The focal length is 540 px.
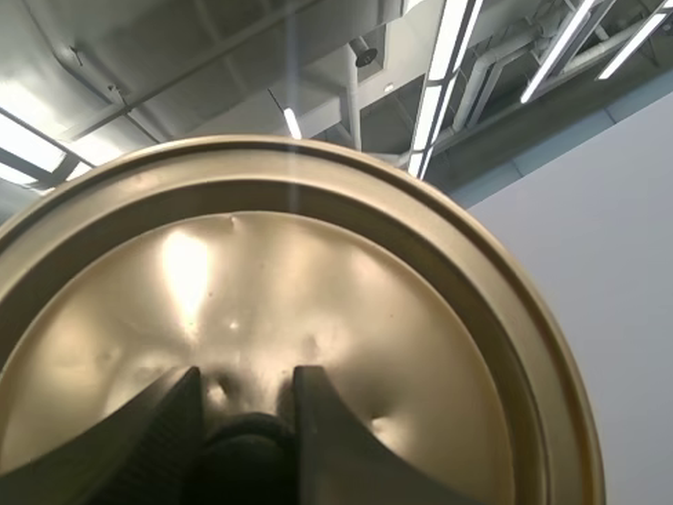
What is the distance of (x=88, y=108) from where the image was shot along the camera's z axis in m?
1.700

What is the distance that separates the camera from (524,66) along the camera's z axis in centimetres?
331.9

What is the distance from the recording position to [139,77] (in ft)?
5.528

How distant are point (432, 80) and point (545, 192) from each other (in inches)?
75.59

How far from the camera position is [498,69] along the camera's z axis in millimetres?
3017

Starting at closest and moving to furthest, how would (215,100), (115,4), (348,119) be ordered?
(115,4), (215,100), (348,119)

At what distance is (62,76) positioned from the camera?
1.555m

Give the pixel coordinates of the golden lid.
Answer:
(268,258)

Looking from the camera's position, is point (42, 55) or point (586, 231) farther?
point (42, 55)

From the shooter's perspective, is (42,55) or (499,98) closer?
(42,55)

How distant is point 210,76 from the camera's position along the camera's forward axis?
1.827m

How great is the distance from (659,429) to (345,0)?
173.9 cm

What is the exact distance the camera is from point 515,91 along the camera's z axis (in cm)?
363.9

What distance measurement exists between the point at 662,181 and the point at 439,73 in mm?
1882

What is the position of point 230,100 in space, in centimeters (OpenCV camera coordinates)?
(-40.1, -57.8, 200.7)

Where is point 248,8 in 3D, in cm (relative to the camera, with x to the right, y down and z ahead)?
(-27.3, -75.7, 164.4)

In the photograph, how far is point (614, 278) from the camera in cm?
39.9

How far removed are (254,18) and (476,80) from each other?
1.708 m
